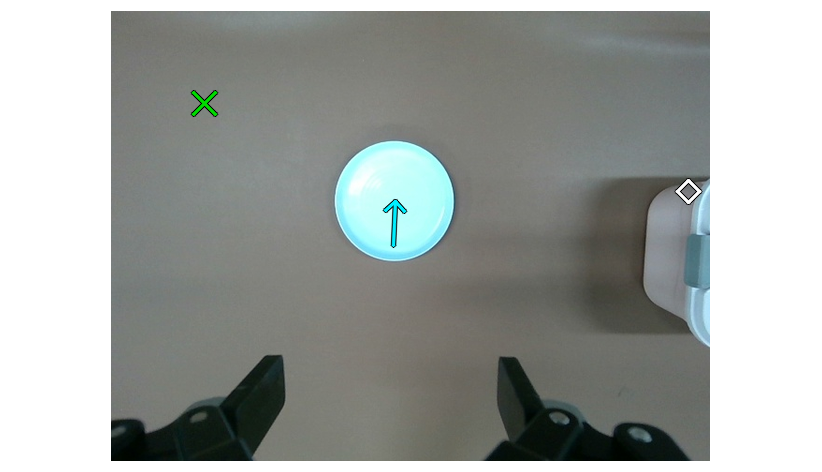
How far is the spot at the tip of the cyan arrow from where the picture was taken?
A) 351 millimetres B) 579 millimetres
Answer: B) 579 millimetres
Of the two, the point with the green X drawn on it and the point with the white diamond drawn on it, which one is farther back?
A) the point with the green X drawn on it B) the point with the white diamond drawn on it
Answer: A) the point with the green X drawn on it
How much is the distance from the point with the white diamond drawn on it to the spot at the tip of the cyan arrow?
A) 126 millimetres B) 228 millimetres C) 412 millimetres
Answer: C) 412 millimetres
